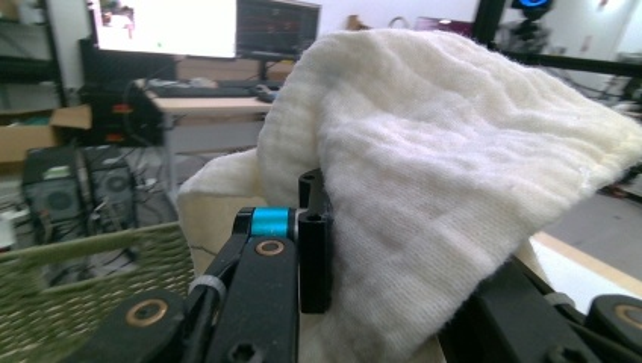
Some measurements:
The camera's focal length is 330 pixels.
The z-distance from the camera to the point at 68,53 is 2.33 m.
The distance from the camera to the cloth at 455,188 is 0.07 m.
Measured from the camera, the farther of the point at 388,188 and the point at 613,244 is the point at 613,244.
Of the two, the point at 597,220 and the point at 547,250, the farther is the point at 597,220.
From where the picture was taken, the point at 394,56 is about 0.11 m away.
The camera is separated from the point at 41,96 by 2.29 m.
